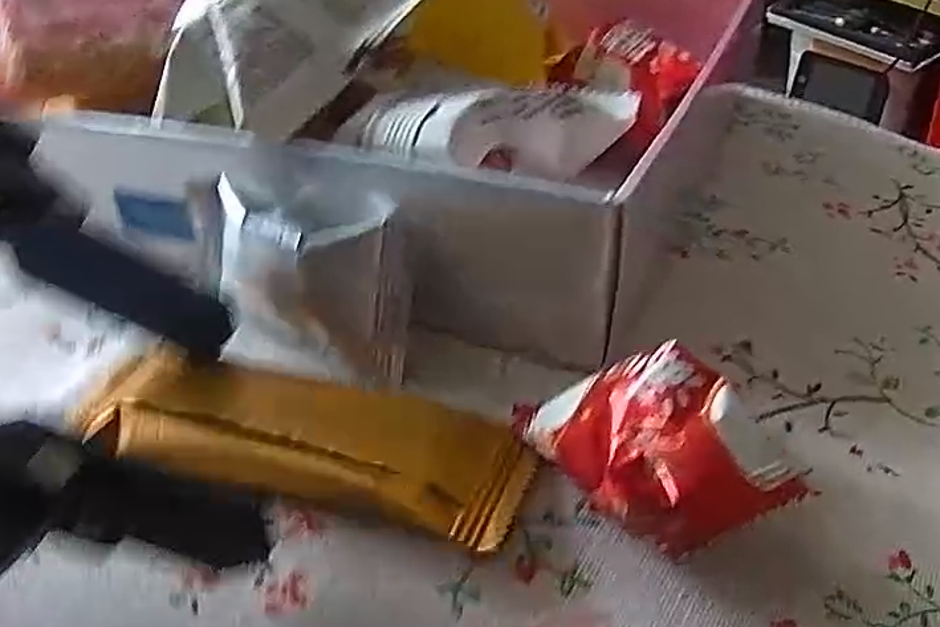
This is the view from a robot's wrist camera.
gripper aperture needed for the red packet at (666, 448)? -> 0.033 meters
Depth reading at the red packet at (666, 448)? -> 0.169 meters
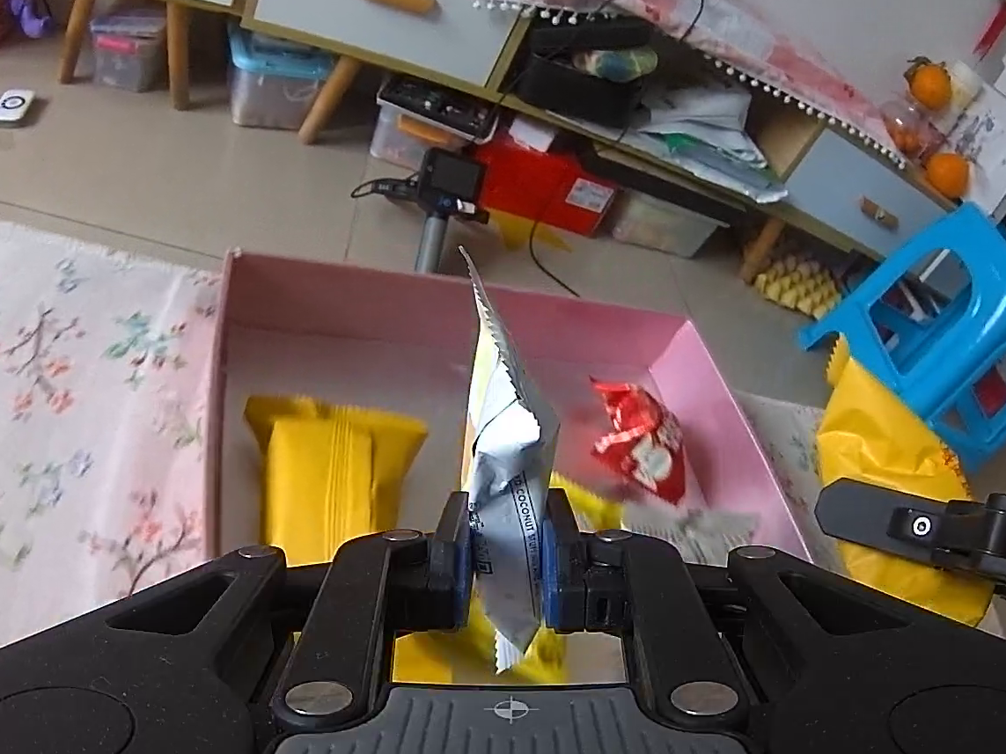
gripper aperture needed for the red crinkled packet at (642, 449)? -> 0.042 meters
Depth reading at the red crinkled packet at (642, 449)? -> 0.298 meters
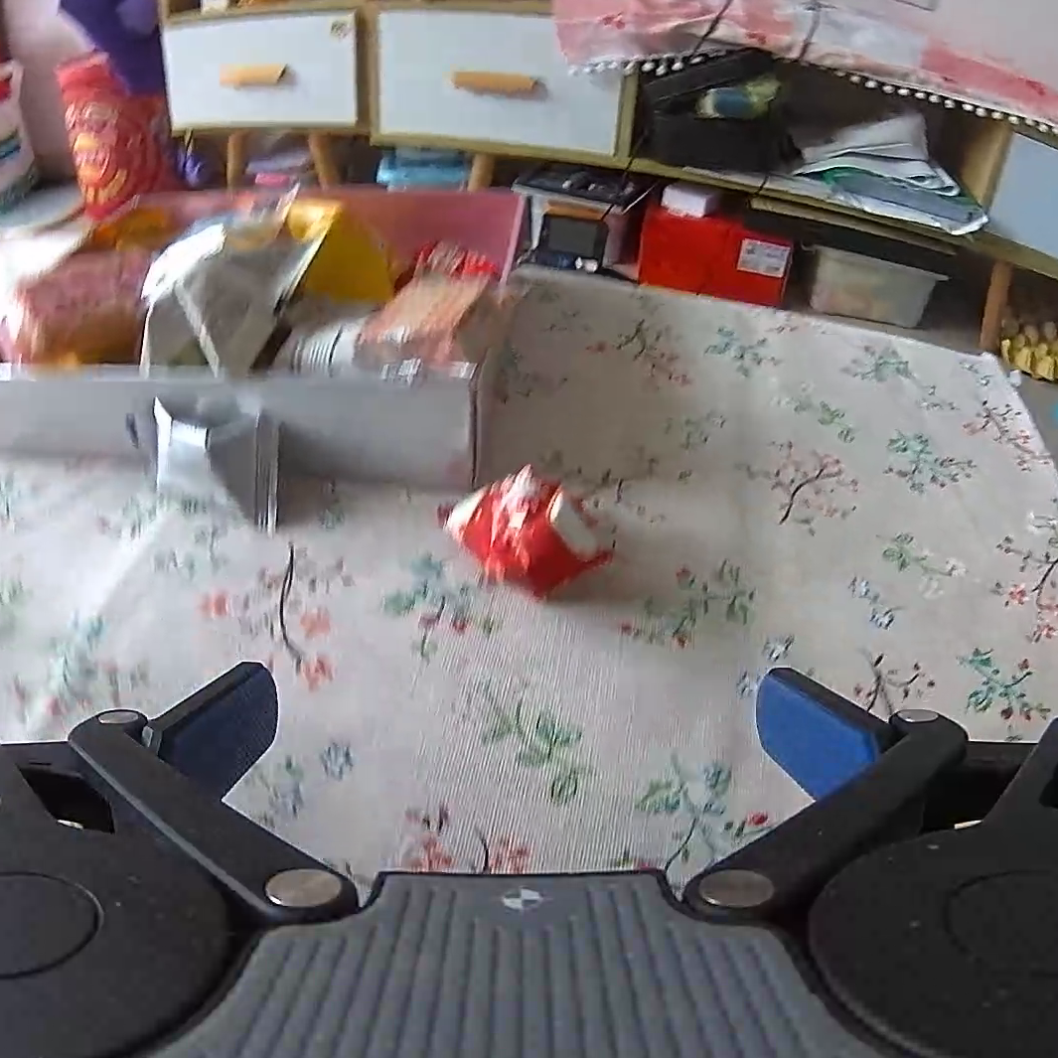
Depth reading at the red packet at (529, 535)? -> 0.207 meters
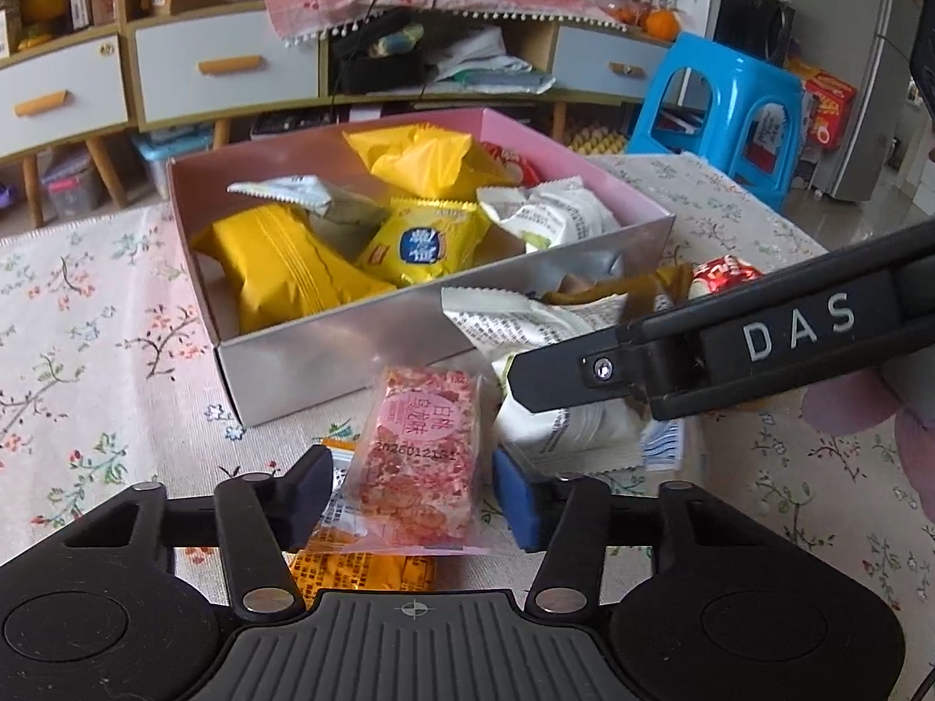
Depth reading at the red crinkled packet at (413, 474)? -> 0.140 meters
